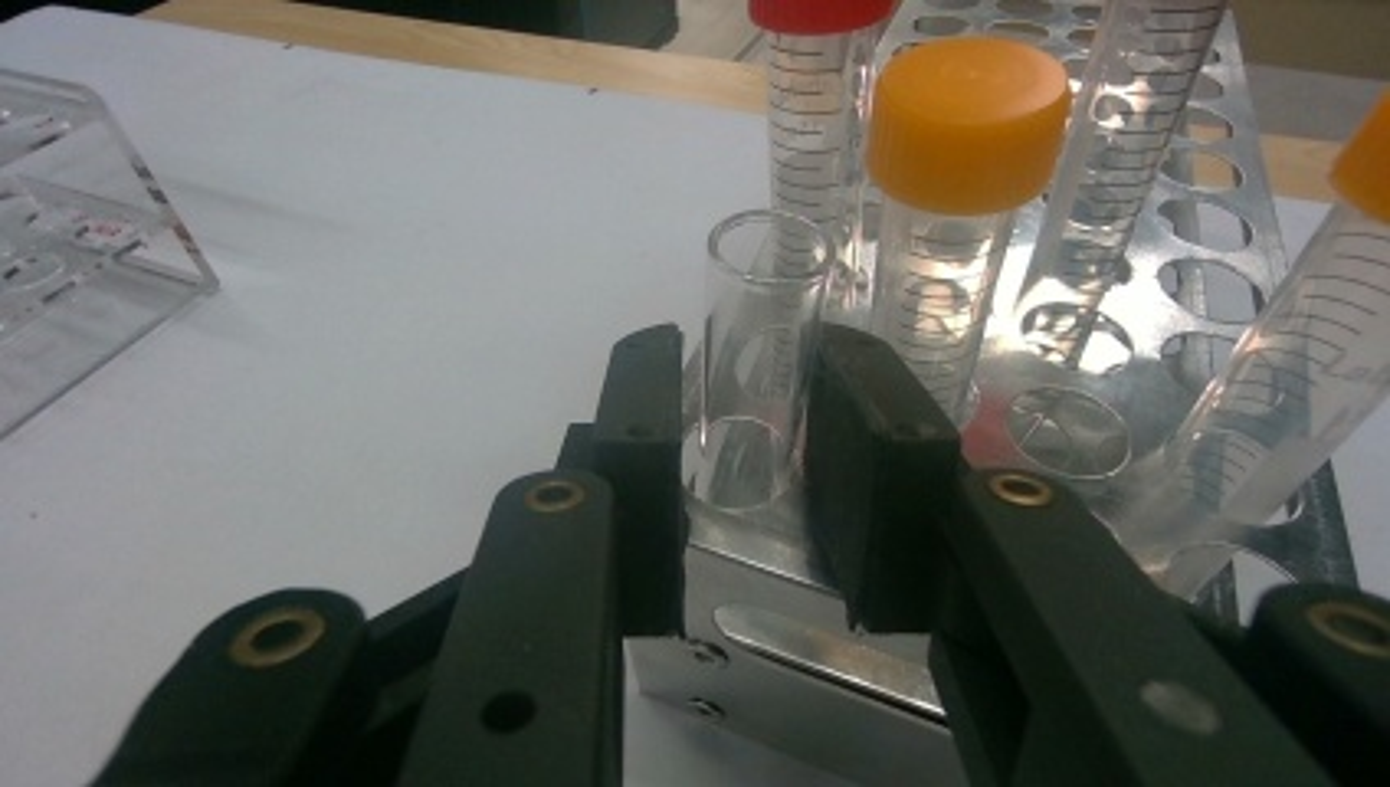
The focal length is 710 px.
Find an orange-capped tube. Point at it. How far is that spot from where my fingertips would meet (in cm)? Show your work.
Where the fingertips would meet: at (750, 448), depth ~ 11.2 cm
Orange-capped tube: at (972, 93), depth ~ 7.5 cm
Forward = object depth - fingertip depth = 7.5 - 11.2 = -3.7 cm
Right of the fingertips ~ 2.0 cm
Down from the fingertips ~ -4.0 cm
Distance = sqrt(forward**2 + right**2 + down**2) = sqrt((-3.7)**2 + 2.0**2 + (-4.0)**2) = 5.8 cm
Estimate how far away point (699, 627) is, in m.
0.122
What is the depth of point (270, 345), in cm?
23.9
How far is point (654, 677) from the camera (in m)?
0.149
